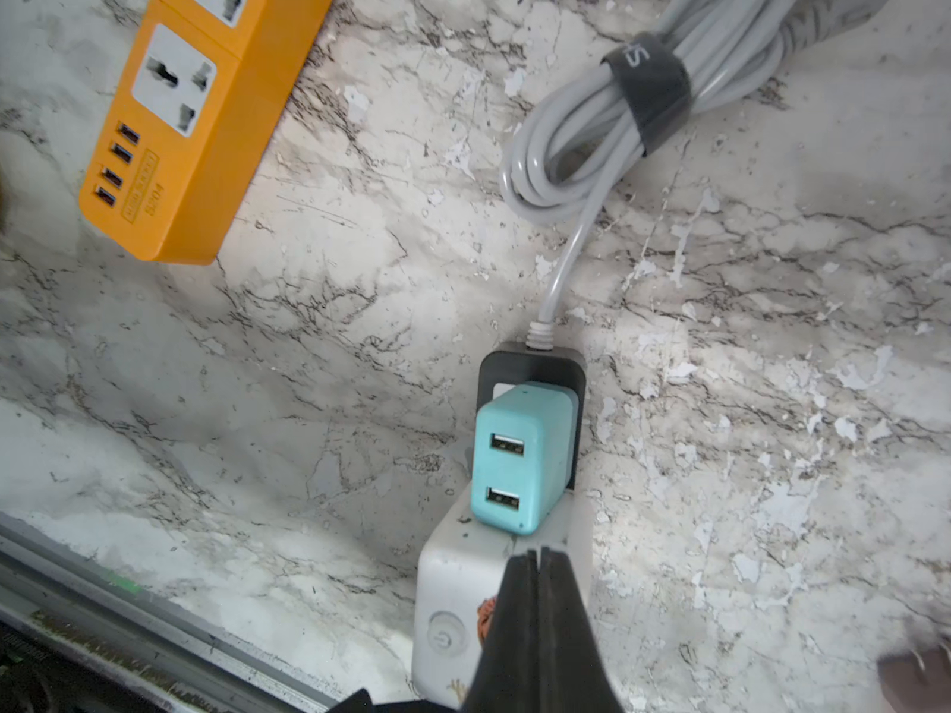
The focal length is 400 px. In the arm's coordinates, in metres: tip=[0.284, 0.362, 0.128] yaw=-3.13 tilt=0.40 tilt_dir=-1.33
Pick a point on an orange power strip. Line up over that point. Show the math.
Orange power strip: pixel (216, 57)
Going straight down, the gripper lands at: (540, 505)
Gap right in the image ≈ -0.148 m
Gap up in the image ≈ 0.166 m
Image right, in the arm's axes = (cos(yaw), sin(yaw)) = (cos(-3.13), sin(-3.13)) = (-1.000, -0.012)
Image up, in the arm's axes = (-sin(yaw), cos(yaw)) = (0.012, -1.000)
Move = gap right * image right + gap up * image up = -0.148 * (-1.000, -0.012) + 0.166 * (0.012, -1.000) = (0.150, -0.164) m
New position = tip + move = (0.284, 0.362) + (0.150, -0.164) = (0.434, 0.198) m
Length of the move = sqrt(0.150^2 + (-0.164)^2) = 0.222 m
Lined up before moving (within 0.02 m)? 0.222 >= 0.02, so no
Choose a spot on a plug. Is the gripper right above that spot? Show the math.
Plug: pixel (525, 424)
Going straight down, the gripper lands at: (540, 505)
Gap right in the image ≈ -0.005 m
Gap up in the image ≈ 0.026 m
Image right, in the arm's axes = (cos(yaw), sin(yaw)) = (cos(-3.13), sin(-3.13)) = (-1.000, -0.012)
Image up, in the arm's axes = (-sin(yaw), cos(yaw)) = (0.012, -1.000)
Move = gap right * image right + gap up * image up = -0.005 * (-1.000, -0.012) + 0.026 * (0.012, -1.000) = (0.005, -0.026) m
New position = tip + move = (0.284, 0.362) + (0.005, -0.026) = (0.289, 0.336) m
Length of the move = sqrt(0.005^2 + (-0.026)^2) = 0.026 m
Lined up (within 0.02 m)? 0.026 >= 0.02, so no
